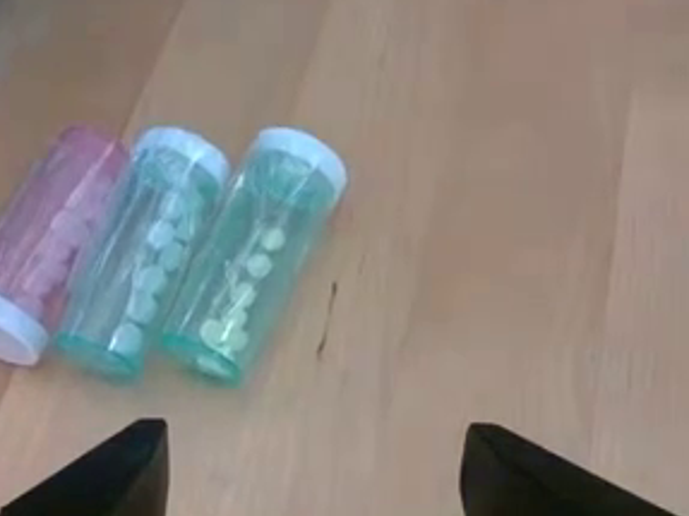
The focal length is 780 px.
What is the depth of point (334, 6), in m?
0.254
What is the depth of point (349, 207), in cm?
21.8
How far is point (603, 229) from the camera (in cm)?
20.7
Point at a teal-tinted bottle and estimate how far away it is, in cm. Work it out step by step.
Location: (291, 181)
Endpoints: (196, 369), (312, 138)
Span in pixels = √((312 − 196)² + (369 − 138)²) = 258 px
Physical span ≈ 6.5 cm
Distance = focal length × physical span ÷ span in pixels = 780 × 6.5 ÷ 258 = 19.7 cm
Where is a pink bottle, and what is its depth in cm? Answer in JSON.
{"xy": [3, 306], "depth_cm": 18.6}
